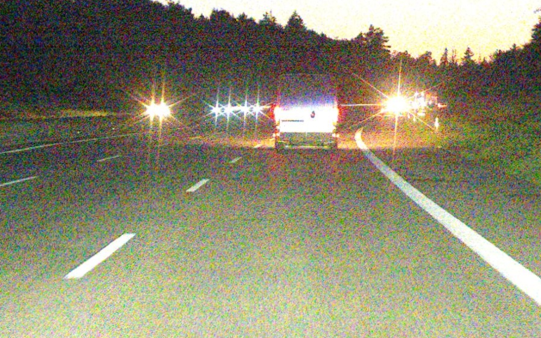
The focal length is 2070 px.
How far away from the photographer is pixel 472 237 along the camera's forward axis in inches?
926

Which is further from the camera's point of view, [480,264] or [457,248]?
[457,248]

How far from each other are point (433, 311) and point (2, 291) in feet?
11.4

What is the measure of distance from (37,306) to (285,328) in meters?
2.10

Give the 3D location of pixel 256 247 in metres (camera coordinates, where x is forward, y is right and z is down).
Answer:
(21.49, -0.14, 0.80)

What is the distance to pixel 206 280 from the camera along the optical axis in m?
17.3

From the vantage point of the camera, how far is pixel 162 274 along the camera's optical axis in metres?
18.0

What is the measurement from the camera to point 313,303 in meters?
15.6

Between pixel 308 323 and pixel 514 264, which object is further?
pixel 514 264

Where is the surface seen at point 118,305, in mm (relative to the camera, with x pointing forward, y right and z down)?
(15183, -1116, 990)

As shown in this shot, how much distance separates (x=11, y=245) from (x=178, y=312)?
266 inches

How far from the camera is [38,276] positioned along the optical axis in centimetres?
1761

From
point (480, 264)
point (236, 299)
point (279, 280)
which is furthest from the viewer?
point (480, 264)

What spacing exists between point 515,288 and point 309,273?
2.07 meters

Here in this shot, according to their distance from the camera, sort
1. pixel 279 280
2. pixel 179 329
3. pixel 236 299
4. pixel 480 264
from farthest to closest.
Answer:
pixel 480 264
pixel 279 280
pixel 236 299
pixel 179 329

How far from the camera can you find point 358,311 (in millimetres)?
15067

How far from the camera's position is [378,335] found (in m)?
13.5

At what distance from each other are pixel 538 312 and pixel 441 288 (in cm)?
191

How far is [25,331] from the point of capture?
44.6 ft

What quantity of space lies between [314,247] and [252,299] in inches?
226

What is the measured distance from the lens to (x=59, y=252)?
66.5 ft

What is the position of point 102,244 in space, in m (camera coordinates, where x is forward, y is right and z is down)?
(21.34, -1.72, 0.78)

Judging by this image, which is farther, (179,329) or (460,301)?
(460,301)
